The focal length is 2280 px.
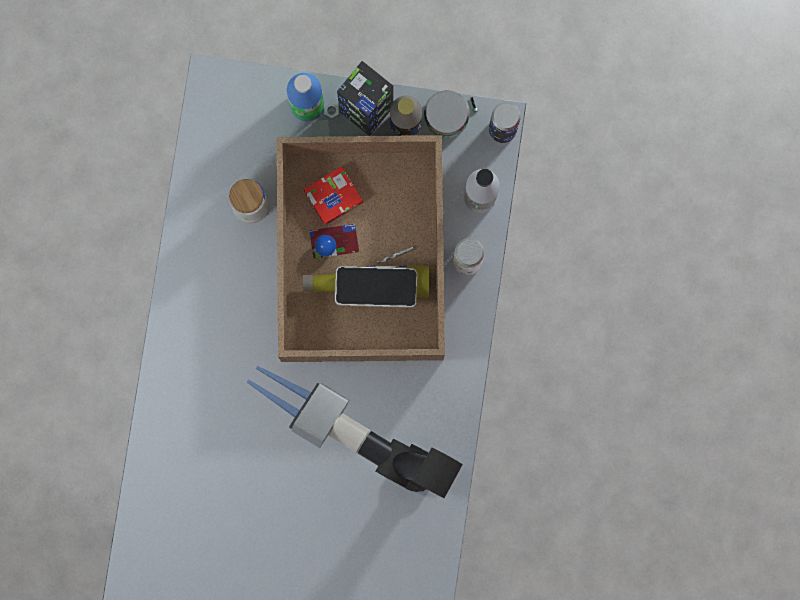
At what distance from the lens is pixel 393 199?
4.248 meters

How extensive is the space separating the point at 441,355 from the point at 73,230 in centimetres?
134.2

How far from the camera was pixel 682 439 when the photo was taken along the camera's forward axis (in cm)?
510.0

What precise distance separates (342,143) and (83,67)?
1.230m

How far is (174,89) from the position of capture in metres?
5.184

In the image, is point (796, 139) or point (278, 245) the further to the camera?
point (796, 139)

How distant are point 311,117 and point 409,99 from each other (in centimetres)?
22.5

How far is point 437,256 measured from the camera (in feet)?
13.513

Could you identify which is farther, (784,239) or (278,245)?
(784,239)

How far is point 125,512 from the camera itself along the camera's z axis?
4.188 metres

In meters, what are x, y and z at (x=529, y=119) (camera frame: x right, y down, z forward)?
(0.294, -0.410, 5.178)

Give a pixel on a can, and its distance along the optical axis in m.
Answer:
[468, 256], 4.105 m

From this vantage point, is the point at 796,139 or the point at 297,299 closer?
the point at 297,299

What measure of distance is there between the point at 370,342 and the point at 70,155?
48.90 inches

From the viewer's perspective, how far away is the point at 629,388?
16.772ft

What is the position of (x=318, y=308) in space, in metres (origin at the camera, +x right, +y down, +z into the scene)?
(-0.151, 0.016, 4.226)

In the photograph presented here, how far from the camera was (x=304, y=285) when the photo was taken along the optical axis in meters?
4.187

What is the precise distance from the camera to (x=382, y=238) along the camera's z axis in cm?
424.0

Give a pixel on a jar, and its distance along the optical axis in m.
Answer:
(248, 201), 4.114 m
